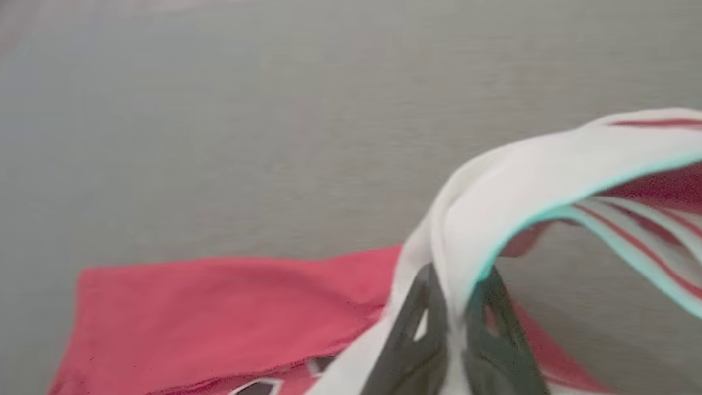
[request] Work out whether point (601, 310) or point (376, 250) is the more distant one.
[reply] point (376, 250)
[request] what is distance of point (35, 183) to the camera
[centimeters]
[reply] roughly 46.0 cm
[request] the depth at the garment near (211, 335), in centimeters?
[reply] roughly 29.8 cm
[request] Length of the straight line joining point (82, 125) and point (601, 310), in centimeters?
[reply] roughly 45.0 cm
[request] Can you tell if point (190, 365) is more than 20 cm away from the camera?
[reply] yes
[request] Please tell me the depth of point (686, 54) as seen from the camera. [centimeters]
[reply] roughly 26.3 cm
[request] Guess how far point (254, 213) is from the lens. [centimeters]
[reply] roughly 33.2 cm
